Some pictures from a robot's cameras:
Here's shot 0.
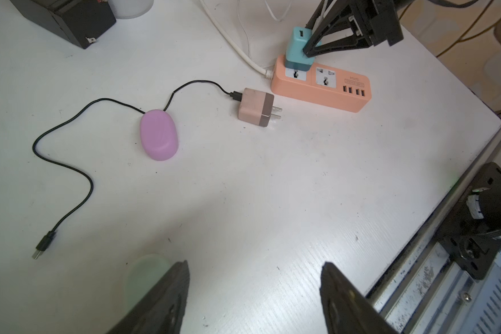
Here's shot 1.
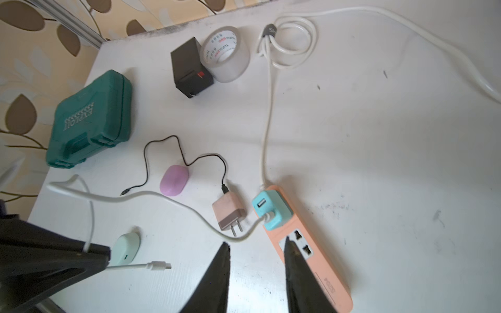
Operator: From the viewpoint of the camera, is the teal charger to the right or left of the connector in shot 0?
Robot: right
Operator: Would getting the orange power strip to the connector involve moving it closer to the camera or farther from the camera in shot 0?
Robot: closer
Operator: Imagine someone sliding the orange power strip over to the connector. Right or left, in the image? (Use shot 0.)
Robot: left
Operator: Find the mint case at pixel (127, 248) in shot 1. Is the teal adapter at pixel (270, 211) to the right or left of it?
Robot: right
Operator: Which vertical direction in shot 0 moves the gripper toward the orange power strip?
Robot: up
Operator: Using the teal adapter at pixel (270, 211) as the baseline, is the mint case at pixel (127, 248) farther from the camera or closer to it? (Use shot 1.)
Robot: farther
